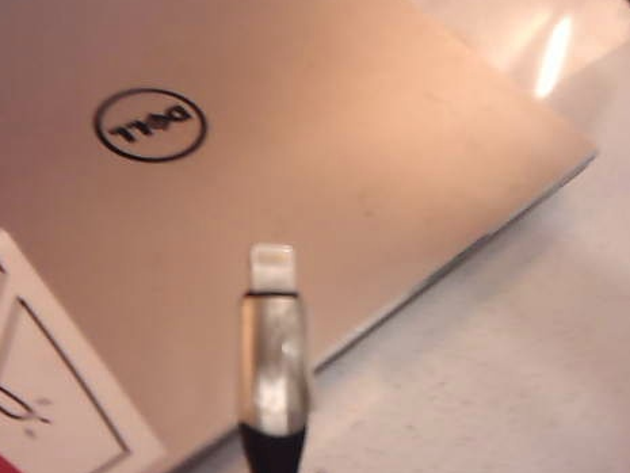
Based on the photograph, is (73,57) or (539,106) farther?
(539,106)

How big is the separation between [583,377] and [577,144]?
0.109 metres

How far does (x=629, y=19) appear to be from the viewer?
1.331 ft

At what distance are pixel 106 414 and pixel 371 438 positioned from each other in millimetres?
83

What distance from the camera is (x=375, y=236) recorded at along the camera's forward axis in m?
0.225

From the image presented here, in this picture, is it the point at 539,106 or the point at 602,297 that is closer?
the point at 602,297

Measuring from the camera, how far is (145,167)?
0.741 feet

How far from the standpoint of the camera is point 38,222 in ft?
0.670

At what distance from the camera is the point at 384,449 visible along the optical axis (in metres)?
0.199

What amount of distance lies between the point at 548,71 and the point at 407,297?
207mm

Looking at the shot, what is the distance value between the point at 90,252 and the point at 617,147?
0.869 feet

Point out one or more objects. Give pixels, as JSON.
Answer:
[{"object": "charging cable", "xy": [271, 376]}]

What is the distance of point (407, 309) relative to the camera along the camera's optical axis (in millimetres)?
233

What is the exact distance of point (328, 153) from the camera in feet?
0.809

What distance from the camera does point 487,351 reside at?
0.228 meters

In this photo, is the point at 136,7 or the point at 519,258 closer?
the point at 519,258

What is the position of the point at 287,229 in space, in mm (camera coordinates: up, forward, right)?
(2, 220, -10)

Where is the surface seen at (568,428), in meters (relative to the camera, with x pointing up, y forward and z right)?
(-0.069, 0.214, 0.090)
